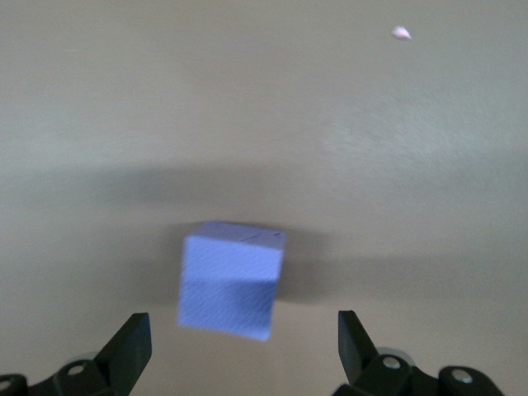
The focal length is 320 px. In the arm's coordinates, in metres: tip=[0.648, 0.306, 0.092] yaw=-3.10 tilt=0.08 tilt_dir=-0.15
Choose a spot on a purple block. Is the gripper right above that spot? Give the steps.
Purple block: at (232, 280)
Where the gripper would land: (252, 290)
Offset right in the picture ≈ -0.012 m
Offset up in the picture ≈ 0.006 m
Picture right, in the arm's axes = (cos(yaw), sin(yaw)) = (cos(-3.10), sin(-3.10)) = (-0.999, -0.042)
Picture up, in the arm's axes = (-sin(yaw), cos(yaw)) = (0.042, -0.999)
Move = offset right × picture right + offset up × picture up = -0.012 × (-0.999, -0.042) + 0.006 × (0.042, -0.999) = (0.012, -0.005) m
New position = tip + move = (0.648, 0.306) + (0.012, -0.005) = (0.660, 0.301) m
Distance to move = √(0.012² + (-0.005)²) = 0.013 m
Lined up (within 0.02 m)? 0.013 < 0.02, so yes
